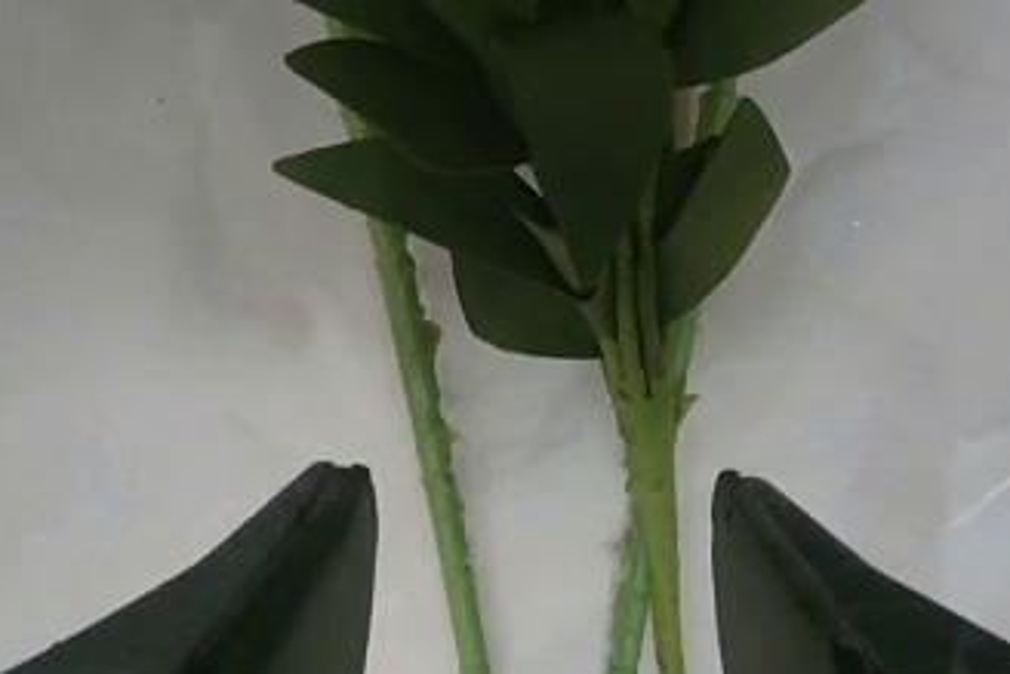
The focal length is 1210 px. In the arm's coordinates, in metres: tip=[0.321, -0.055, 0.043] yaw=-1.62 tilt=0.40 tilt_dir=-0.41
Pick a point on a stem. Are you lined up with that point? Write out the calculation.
Stem: pixel (417, 337)
Spot straight below the gripper: (511, 382)
Gap right in the image ≈ -0.013 m
Gap up in the image ≈ 0.009 m
Image right, in the arm's axes = (cos(yaw), sin(yaw)) = (cos(-1.62), sin(-1.62)) = (-0.049, -0.999)
Image up, in the arm's axes = (-sin(yaw), cos(yaw)) = (0.999, -0.049)
Move = gap right × image right + gap up × image up = -0.013 × (-0.049, -0.999) + 0.009 × (0.999, -0.049) = (0.010, 0.013) m
Goal = tip + move = (0.321, -0.055) + (0.010, 0.013) = (0.331, -0.042) m
Length of the move = √(0.010² + 0.013²) = 0.016 m
Lined up (within 0.02 m)? 0.016 < 0.02, so yes
